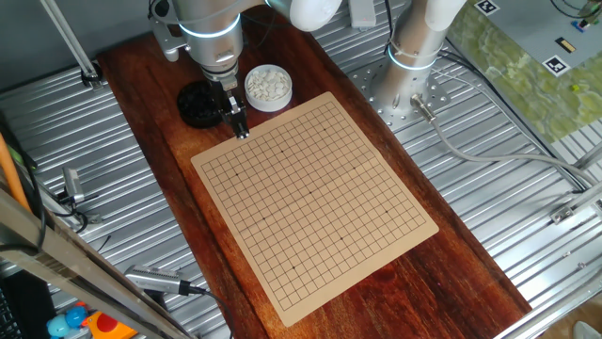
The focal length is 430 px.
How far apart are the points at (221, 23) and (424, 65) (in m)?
0.588
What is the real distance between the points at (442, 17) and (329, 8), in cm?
39.4
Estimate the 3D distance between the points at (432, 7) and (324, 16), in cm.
35.5
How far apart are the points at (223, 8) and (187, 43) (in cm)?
10.5
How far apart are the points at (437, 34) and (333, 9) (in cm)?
42.4
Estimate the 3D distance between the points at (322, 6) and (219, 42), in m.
0.180
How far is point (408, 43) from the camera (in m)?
1.015
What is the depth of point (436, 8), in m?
0.889
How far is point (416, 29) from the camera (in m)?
0.974
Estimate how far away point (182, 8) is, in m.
0.639
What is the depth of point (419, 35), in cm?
98.1
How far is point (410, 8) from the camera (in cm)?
95.8
